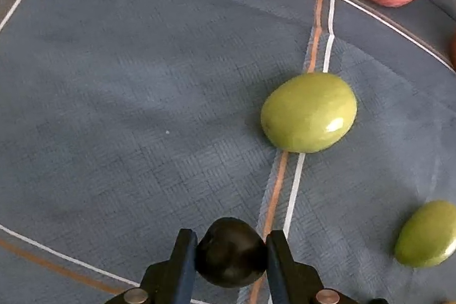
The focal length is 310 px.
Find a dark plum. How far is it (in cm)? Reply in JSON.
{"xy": [230, 259], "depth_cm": 10.9}
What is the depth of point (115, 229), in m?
0.136
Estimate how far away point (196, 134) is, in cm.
15.4
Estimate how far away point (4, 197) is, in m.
0.125
